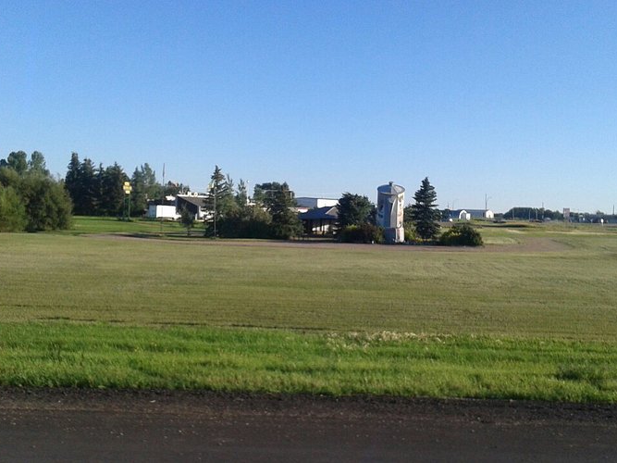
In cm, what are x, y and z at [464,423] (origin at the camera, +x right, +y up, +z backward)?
(148, -182, -675)

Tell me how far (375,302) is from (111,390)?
14.8 meters

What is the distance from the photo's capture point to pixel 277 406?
285 inches

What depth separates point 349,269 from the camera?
37.0m

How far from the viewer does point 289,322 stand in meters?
16.8

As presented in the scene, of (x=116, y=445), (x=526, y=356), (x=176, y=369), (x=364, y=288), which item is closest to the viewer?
(x=116, y=445)

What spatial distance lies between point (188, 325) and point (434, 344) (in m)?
6.09

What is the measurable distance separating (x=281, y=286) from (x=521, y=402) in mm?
19418

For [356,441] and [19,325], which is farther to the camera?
[19,325]

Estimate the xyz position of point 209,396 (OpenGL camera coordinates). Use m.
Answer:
(-1.05, -1.76, -7.58)

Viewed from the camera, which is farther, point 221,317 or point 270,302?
point 270,302

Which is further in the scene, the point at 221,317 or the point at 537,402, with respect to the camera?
the point at 221,317

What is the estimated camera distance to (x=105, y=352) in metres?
9.99

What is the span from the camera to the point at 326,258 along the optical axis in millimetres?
47029

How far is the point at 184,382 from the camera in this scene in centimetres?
806

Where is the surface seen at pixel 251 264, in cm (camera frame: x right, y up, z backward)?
(-320, -183, -3963)

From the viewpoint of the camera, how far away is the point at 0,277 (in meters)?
27.8

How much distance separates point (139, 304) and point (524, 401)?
561 inches

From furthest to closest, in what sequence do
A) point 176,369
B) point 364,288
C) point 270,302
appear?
1. point 364,288
2. point 270,302
3. point 176,369

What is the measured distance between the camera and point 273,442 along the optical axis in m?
6.12

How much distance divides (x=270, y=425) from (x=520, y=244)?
235ft

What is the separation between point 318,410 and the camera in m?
7.12

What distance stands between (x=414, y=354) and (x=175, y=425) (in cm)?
486
